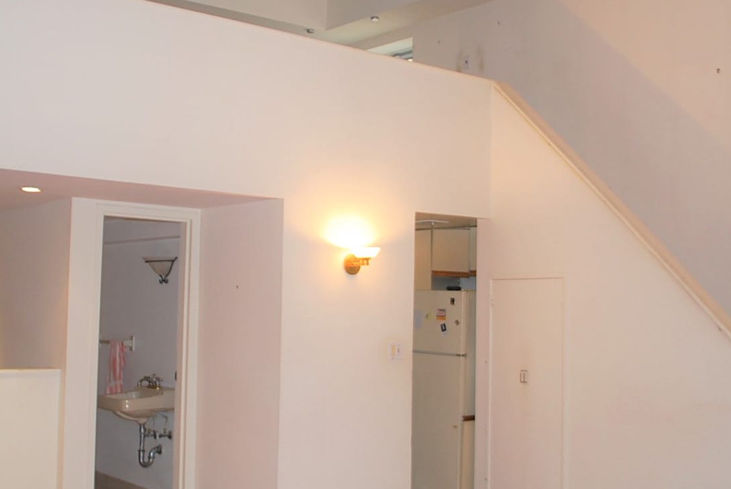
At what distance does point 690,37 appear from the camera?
6822 mm

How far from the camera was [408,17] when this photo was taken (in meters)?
9.04

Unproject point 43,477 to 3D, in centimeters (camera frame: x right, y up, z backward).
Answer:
(-200, -145, -567)

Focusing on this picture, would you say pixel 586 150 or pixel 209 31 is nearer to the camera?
pixel 209 31

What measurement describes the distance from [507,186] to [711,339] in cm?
186

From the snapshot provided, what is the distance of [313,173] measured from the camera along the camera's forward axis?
5.75 m

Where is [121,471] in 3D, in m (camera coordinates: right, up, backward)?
(-1.99, -1.85, -7.45)

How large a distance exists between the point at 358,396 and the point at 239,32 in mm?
2383

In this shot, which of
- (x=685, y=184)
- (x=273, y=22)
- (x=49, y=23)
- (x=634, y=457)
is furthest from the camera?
(x=273, y=22)

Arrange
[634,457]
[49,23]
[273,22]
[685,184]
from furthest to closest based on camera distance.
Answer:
[273,22]
[685,184]
[634,457]
[49,23]

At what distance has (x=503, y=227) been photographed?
262 inches

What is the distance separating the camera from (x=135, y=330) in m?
7.45

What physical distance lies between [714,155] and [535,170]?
4.32 ft

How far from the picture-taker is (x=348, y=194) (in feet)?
19.5

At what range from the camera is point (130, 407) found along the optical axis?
6.55m

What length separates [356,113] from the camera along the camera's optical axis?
598 cm

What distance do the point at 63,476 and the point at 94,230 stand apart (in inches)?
60.4

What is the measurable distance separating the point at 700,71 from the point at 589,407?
8.63ft

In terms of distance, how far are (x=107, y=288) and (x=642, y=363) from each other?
15.0 ft

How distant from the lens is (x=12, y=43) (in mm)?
4573

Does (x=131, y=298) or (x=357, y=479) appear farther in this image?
(x=131, y=298)

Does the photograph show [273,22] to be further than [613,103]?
Yes

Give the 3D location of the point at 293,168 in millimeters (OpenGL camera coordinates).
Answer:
(-447, 471, -5654)
